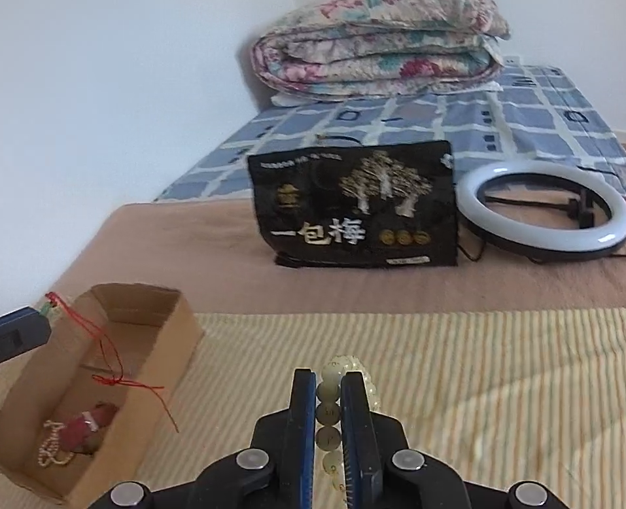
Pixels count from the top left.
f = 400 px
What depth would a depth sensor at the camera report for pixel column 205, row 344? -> 428 mm
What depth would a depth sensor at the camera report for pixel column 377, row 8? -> 923 mm
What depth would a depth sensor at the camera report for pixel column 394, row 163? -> 402 mm
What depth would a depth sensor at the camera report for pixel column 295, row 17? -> 1016 mm
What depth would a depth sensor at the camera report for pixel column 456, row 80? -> 998 mm
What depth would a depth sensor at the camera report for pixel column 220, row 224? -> 640 mm
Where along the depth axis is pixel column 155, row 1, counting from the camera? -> 787 mm
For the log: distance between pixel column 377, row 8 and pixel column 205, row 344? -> 951 mm
